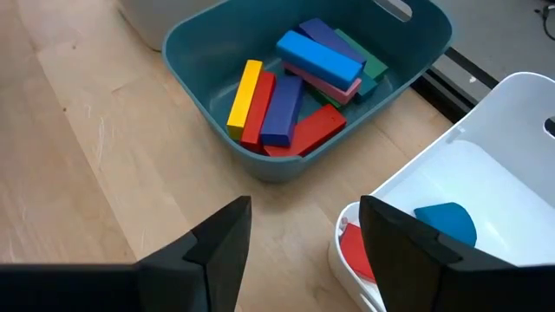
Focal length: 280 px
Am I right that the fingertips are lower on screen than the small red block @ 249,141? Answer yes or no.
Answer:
Yes.
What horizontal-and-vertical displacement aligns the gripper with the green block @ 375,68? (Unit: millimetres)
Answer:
84 mm to the right, 42 mm up.
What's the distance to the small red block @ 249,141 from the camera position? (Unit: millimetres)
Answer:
About 229 mm.
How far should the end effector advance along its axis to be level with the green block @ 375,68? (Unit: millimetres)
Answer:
About 192 mm.
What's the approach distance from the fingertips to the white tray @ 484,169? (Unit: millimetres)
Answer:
About 129 mm.
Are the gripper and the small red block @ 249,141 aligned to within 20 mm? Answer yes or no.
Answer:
No.
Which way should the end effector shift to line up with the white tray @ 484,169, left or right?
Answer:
Right.
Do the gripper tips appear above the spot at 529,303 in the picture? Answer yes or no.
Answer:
Yes.
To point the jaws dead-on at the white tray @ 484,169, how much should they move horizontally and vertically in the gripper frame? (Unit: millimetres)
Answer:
170 mm to the right, 40 mm down.
